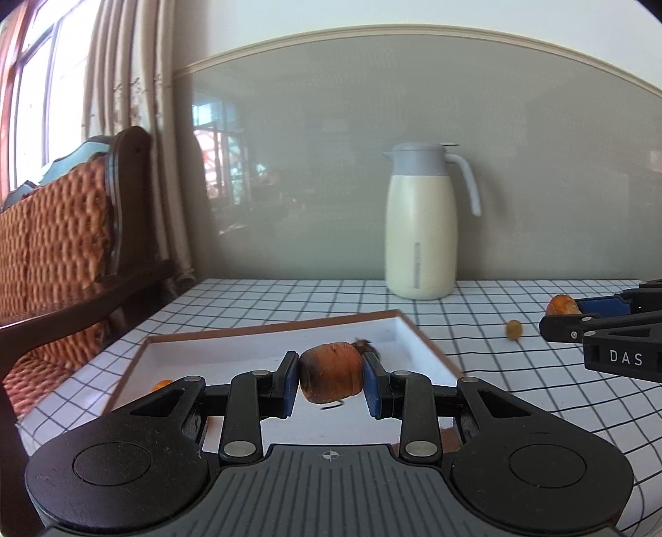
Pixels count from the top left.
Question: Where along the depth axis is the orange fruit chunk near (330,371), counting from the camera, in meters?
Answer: 0.129 meters.

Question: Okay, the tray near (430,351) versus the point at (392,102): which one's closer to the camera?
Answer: The tray near (430,351).

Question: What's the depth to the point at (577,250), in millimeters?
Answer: 578 millimeters.

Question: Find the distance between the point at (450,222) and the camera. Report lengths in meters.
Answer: 0.512 meters.

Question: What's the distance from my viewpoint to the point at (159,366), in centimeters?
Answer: 35.7 centimeters.

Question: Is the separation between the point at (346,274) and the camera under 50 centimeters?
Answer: Nope.

